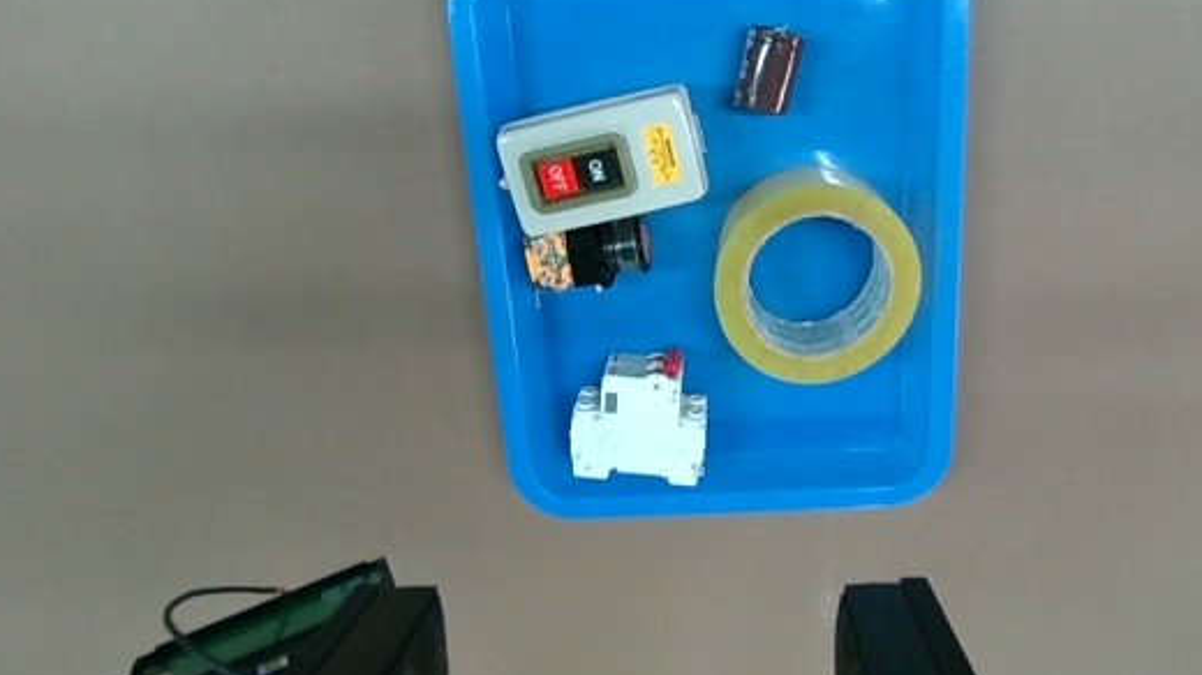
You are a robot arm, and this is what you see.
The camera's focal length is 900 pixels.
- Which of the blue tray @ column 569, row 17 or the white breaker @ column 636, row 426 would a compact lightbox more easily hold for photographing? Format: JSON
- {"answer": "the white breaker"}
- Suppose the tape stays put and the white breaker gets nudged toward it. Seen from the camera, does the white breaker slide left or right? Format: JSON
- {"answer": "right"}
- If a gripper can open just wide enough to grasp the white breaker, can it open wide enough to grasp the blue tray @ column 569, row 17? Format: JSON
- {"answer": "no"}
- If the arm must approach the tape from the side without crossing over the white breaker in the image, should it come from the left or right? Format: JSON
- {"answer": "right"}
